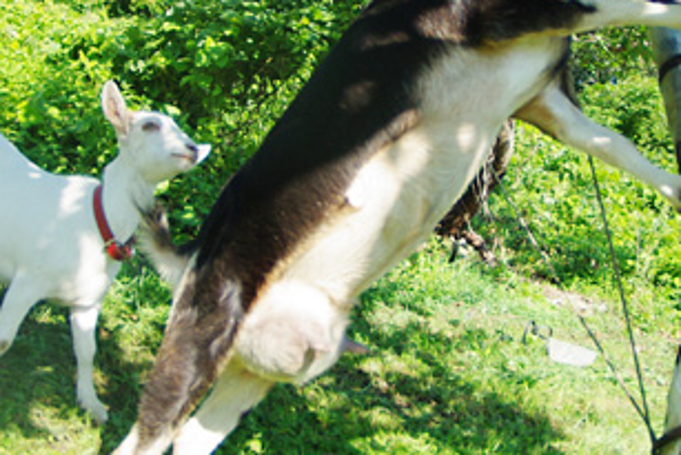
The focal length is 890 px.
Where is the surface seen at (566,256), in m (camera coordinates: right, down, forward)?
(2.79, 0.35, 10.89)

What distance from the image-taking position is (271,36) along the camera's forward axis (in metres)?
7.80

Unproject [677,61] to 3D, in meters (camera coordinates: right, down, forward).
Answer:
(1.27, -0.63, 3.25)

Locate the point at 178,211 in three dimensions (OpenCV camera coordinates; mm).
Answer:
(-1346, -141, 7620)

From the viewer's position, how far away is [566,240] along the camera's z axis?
11.0 m

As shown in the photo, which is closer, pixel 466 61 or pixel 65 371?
pixel 466 61

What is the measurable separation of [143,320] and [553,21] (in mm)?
3583

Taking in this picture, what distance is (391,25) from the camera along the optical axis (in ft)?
10.7

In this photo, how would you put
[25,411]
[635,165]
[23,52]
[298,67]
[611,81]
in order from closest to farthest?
1. [635,165]
2. [25,411]
3. [298,67]
4. [23,52]
5. [611,81]

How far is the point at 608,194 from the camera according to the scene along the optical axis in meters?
12.5

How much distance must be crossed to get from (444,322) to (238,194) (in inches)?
171

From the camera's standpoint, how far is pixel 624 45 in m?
7.76

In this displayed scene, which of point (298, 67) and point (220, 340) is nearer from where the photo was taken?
point (220, 340)

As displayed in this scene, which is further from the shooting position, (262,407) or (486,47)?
(262,407)

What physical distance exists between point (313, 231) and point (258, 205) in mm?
240

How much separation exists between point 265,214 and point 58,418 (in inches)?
69.3

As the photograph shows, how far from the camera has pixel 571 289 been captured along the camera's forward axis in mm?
10343

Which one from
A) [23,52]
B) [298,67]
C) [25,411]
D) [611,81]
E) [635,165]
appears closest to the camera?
[635,165]

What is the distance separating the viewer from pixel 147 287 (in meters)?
6.34

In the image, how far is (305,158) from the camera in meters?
3.20

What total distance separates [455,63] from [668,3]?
0.86 metres

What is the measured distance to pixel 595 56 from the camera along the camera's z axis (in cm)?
1106

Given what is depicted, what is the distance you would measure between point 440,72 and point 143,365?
284cm
